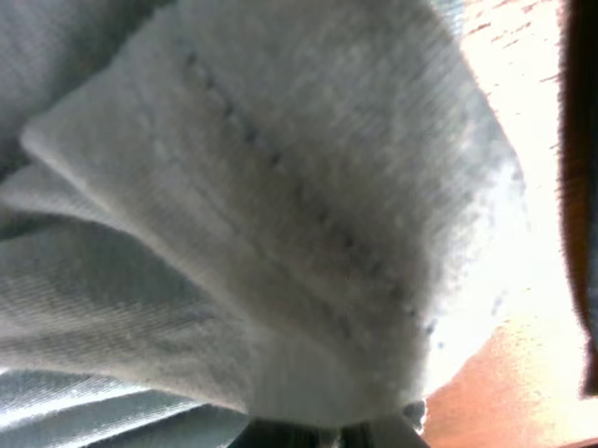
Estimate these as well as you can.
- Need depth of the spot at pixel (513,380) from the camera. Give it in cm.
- approx. 14.0 cm
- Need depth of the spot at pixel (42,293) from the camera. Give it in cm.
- approx. 7.2 cm
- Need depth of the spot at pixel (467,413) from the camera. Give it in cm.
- approx. 15.9 cm
